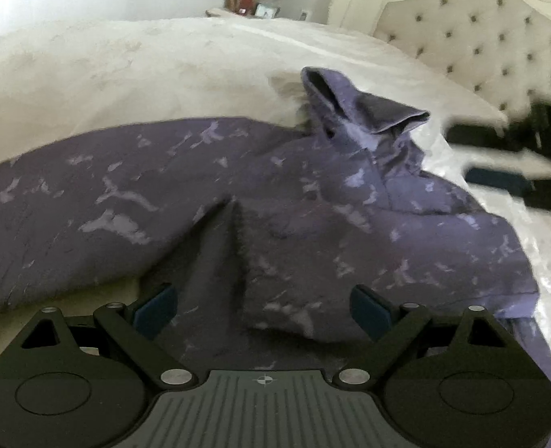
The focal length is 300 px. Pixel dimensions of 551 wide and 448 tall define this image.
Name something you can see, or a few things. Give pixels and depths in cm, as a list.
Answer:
- tufted headboard (490, 37): 86.3 cm
- white bedspread (146, 78): 34.6 cm

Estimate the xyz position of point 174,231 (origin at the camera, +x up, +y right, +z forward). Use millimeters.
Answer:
(-5, -62, 178)

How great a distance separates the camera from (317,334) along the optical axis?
17.8 cm

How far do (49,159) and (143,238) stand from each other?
112 millimetres

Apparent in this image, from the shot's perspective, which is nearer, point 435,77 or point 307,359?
point 307,359

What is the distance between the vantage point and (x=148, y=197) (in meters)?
0.185

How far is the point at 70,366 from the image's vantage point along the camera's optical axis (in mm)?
55

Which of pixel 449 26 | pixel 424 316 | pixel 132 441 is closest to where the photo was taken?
pixel 132 441

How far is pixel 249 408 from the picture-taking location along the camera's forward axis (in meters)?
0.052

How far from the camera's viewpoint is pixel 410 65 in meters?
0.968

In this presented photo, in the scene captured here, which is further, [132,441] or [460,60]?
[460,60]

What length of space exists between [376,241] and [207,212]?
5.94 inches

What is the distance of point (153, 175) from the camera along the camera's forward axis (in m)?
0.203

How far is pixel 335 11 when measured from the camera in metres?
1.285

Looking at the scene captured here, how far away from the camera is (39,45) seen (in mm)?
299

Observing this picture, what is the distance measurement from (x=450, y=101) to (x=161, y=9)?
1325 mm

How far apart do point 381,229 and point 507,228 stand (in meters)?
0.239

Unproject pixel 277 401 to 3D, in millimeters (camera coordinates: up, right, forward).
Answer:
(-37, 1, 55)
